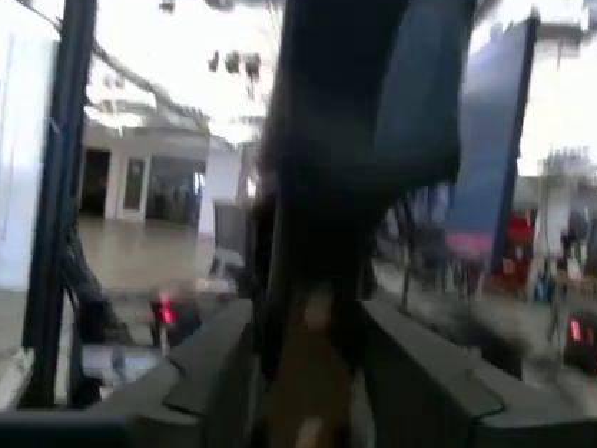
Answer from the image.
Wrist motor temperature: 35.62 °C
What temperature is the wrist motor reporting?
35.62 °C
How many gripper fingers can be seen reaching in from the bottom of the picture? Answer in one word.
Two
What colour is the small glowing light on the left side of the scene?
Red, with a pinkish glow
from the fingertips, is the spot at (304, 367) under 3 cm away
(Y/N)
Y
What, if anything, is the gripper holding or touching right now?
The picture is too blurry to tell for sure whether the gripper is holding or touching anything.
